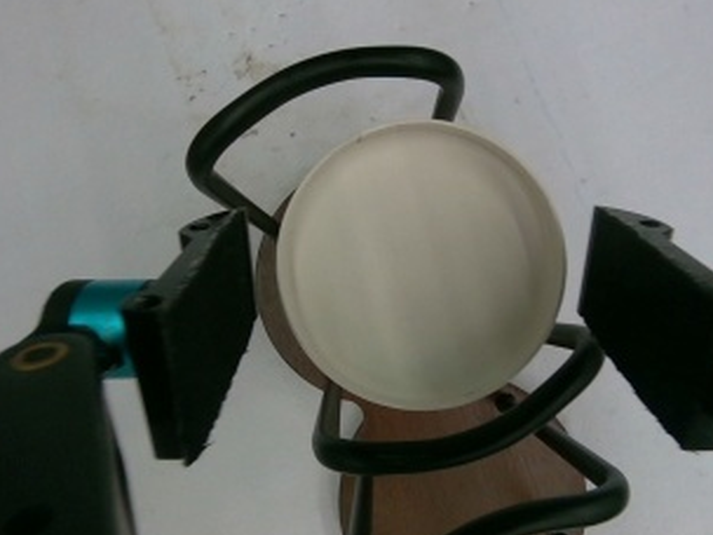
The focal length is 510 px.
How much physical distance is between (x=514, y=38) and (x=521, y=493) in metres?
0.211

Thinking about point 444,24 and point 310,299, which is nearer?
point 310,299

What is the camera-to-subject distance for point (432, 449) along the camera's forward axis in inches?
3.94

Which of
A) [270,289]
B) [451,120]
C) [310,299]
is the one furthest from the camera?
[270,289]

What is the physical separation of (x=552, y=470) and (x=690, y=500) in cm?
7.3

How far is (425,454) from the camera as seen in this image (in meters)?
0.100

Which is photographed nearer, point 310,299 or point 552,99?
point 310,299

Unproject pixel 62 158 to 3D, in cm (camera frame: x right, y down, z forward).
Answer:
(-13.5, -5.0, 24.0)

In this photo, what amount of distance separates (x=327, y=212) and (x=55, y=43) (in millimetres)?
219

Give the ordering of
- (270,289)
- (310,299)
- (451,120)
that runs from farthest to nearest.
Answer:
(270,289) → (451,120) → (310,299)

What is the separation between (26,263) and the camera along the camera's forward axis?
23.6 cm

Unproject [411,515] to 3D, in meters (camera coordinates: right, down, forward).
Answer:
(0.024, 0.106, 0.216)

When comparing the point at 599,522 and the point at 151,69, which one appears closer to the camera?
the point at 599,522

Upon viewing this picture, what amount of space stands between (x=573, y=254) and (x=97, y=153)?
0.743 ft

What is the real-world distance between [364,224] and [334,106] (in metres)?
0.156

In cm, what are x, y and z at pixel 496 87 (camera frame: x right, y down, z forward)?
(6.7, -8.6, 24.2)

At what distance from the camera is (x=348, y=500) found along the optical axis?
0.717 feet

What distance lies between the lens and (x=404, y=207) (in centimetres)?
10.1

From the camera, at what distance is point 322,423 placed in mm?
114

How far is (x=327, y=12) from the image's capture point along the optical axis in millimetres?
245

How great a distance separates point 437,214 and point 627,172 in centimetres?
18.3

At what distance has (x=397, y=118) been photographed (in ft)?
0.790

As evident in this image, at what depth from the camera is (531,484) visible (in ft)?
0.710
